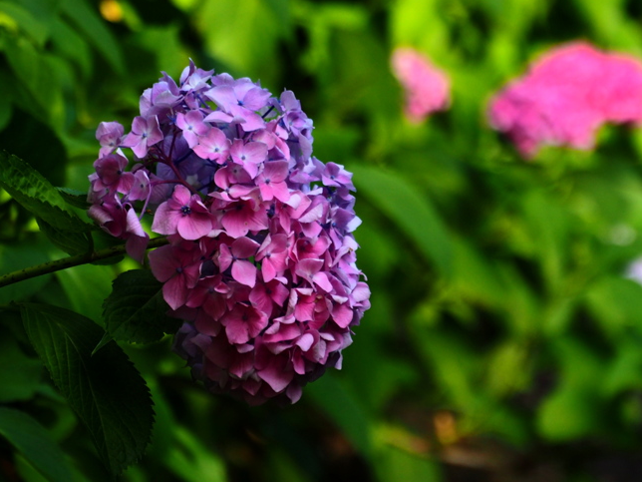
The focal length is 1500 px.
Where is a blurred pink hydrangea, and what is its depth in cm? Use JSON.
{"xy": [572, 98], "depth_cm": 145.7}
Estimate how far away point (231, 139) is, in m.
0.658
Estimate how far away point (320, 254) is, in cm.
66.2
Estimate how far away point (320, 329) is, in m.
0.669
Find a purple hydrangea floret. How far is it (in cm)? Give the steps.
Location: (235, 231)
Endpoints: (164, 74), (309, 381)
Apparent span = √((309 − 164)² + (381 − 74)²) = 340 px
Actual span ≈ 14.8 cm
Depth = focal length × actual span / apparent span = 1500 × 14.8 / 340 = 65.3 cm
